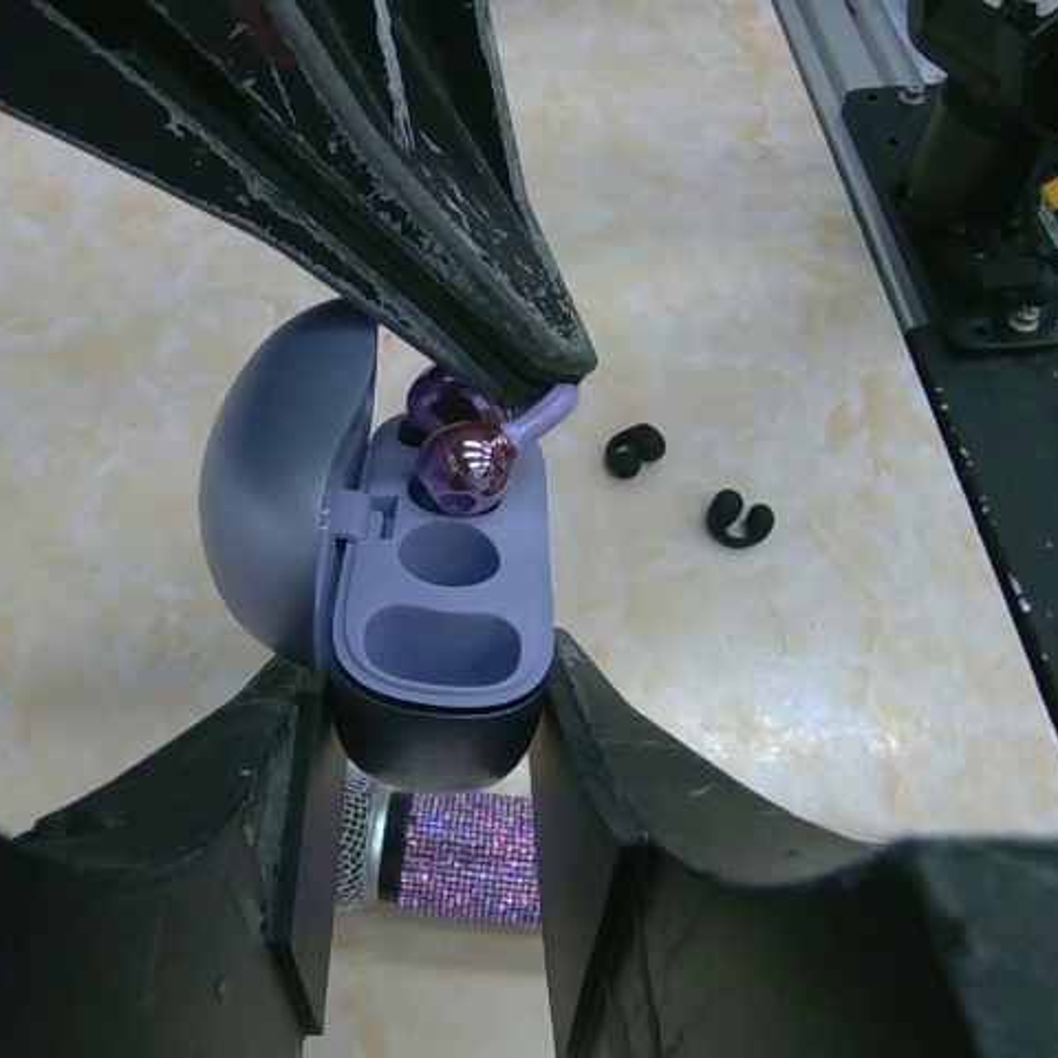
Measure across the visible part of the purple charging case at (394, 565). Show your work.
Actual span ≈ 5.0 cm
Endpoints: (211, 428), (546, 680)
Span in the image = √((546 − 211)² + (680 − 428)²) = 419 px
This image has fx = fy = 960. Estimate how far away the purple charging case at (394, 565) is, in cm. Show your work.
Distance from the camera = focal length × actual span / span in the image = 960 × 5.0 / 419 = 11.5 cm
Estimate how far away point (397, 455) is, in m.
0.137
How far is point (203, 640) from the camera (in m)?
0.384
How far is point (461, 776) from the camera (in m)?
0.114
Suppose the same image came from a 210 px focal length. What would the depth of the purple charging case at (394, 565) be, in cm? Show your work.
Distance from the camera = focal length × actual span / span in the image = 210 × 5.0 / 419 = 2.5 cm
